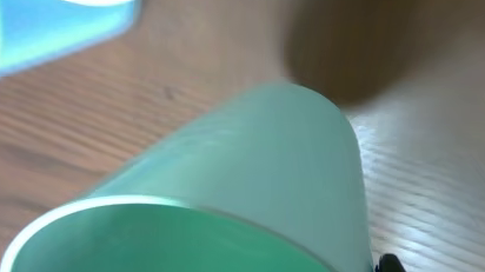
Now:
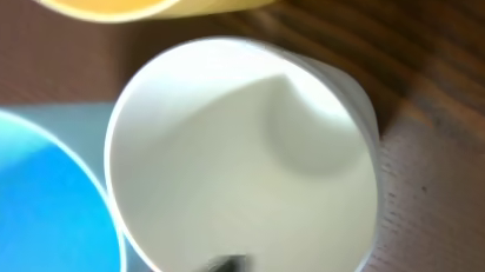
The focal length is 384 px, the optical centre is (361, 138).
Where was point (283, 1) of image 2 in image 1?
out of view
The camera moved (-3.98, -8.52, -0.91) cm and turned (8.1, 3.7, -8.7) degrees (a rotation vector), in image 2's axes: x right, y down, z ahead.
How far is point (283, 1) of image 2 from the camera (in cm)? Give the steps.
In image 1: out of view, so can't triangulate
Depth by eye ≈ 17.1 cm
